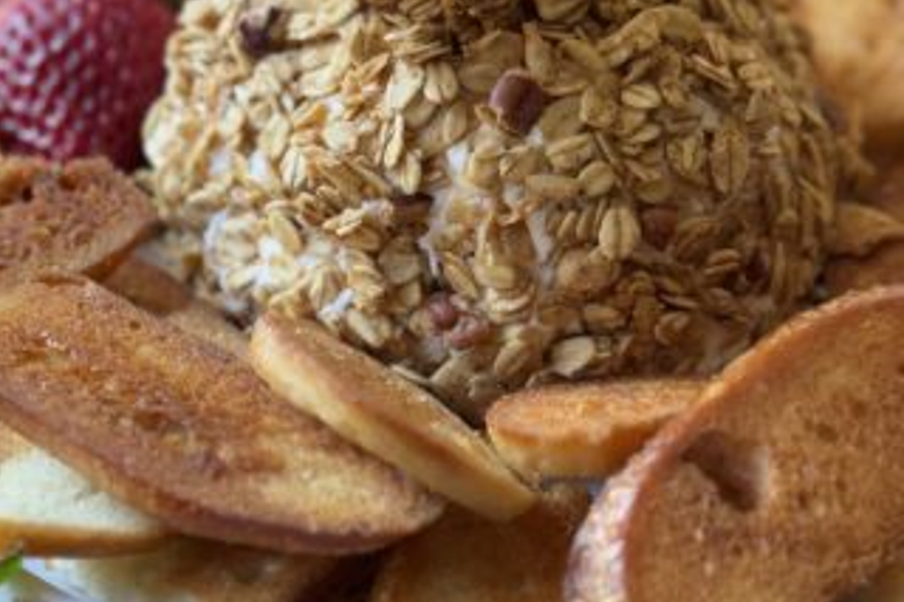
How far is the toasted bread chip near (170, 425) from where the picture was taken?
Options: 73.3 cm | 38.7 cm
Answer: 38.7 cm
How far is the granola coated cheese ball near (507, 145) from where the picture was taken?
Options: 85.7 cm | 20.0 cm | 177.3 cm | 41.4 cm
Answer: 41.4 cm
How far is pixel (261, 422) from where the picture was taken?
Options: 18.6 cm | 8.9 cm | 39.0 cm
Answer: 39.0 cm
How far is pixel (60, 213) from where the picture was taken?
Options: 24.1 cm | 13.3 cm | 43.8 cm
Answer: 43.8 cm
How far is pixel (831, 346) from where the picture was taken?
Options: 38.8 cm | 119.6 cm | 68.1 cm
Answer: 38.8 cm
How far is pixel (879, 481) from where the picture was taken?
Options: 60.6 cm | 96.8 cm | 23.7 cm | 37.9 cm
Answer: 37.9 cm
